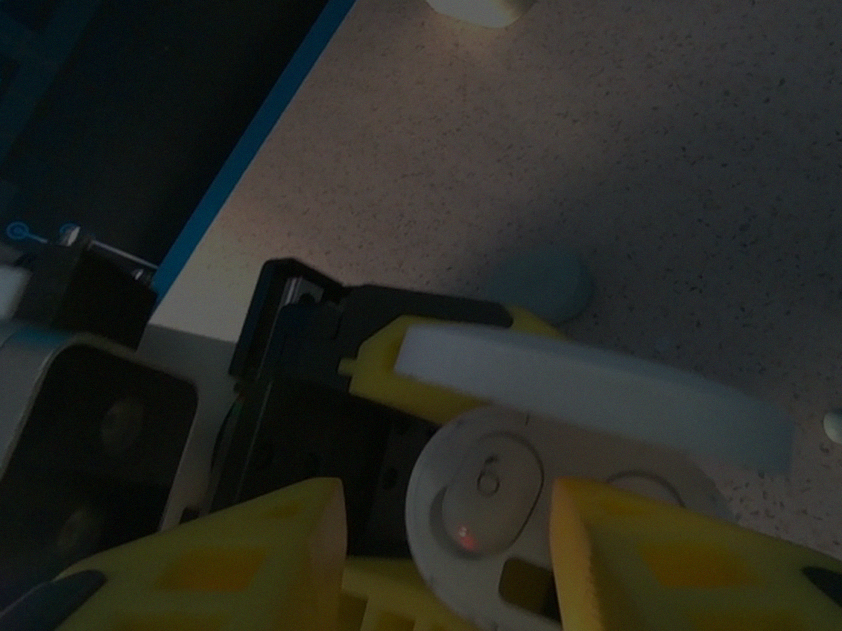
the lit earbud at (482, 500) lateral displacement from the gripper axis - right by 0.7 centimeters
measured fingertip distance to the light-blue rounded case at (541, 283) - 24.0 centimeters
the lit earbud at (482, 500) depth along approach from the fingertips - 1.2 centimeters
